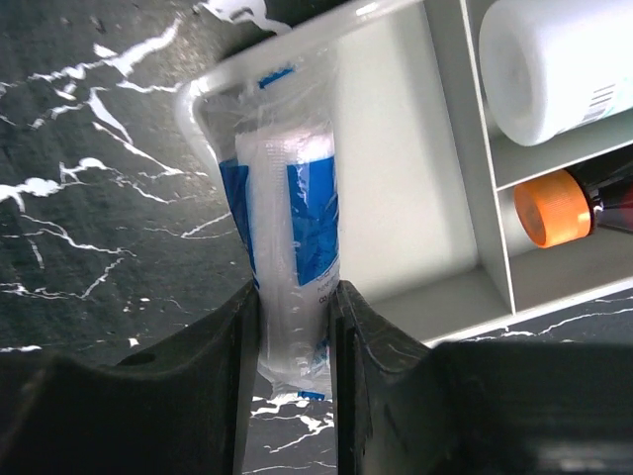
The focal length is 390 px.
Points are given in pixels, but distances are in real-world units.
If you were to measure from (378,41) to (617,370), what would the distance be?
13.3cm

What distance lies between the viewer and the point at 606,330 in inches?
9.07

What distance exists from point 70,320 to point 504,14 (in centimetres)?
23.5

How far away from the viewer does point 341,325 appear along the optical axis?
9.7 cm

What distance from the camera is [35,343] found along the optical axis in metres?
0.214

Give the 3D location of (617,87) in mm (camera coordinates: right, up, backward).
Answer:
(83, 43, -107)

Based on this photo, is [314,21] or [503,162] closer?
[314,21]

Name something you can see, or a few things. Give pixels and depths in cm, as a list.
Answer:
- orange cap (554,208): 14.2 cm
- small grey tray (406,178): 16.8 cm
- white bottle (554,59): 10.2 cm

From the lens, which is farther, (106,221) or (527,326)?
(527,326)

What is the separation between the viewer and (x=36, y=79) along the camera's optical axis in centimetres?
13.9

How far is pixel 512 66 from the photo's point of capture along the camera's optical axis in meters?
0.117

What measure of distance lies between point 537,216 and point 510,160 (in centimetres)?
2.4

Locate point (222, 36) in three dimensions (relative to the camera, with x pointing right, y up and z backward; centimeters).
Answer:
(-3.3, 7.1, -13.4)

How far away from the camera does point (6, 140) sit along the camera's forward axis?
0.151 m

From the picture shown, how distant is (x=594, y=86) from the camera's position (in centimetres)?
10.6

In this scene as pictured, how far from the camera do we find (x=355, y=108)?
0.492 feet

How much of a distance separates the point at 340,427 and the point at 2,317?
202mm

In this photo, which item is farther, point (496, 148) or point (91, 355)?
point (91, 355)
